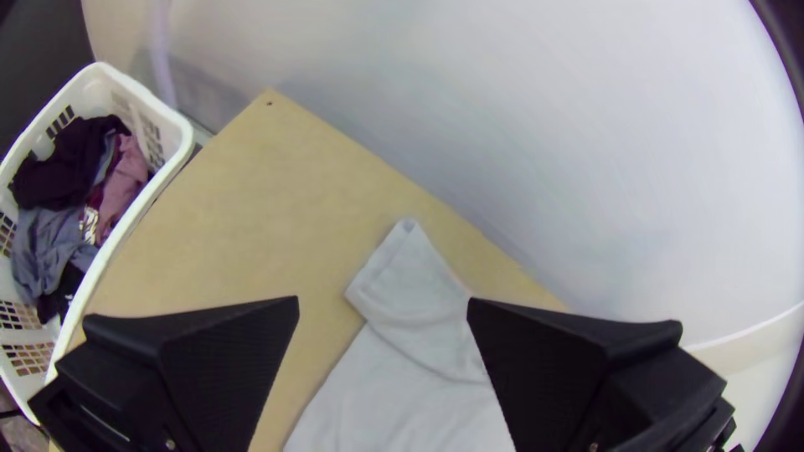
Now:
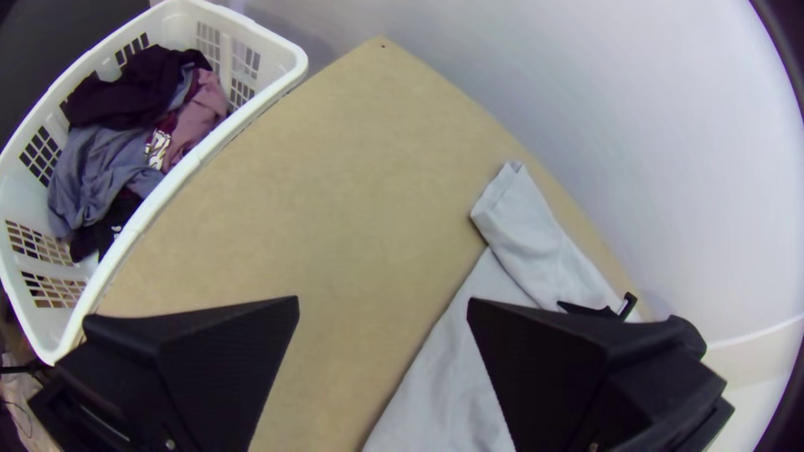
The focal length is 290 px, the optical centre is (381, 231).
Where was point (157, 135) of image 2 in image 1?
[87, 211]
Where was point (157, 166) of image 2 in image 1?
[92, 240]
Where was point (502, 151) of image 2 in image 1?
[397, 208]
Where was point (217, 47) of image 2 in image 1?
[129, 115]
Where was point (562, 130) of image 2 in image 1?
[478, 169]
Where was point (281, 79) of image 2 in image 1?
[166, 165]
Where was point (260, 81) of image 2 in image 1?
[164, 151]
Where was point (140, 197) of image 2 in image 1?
[81, 272]
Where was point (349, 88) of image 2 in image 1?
[225, 167]
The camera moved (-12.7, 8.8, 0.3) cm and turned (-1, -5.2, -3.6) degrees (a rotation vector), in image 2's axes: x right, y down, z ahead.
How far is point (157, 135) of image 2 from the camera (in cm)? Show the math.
In image 1: (87, 211)
Lens distortion: too large to triangulate
Depth by eye ≈ 36.2 cm
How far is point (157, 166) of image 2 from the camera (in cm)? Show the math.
In image 1: (92, 240)
Lens distortion: too large to triangulate
Depth by eye ≈ 37.1 cm
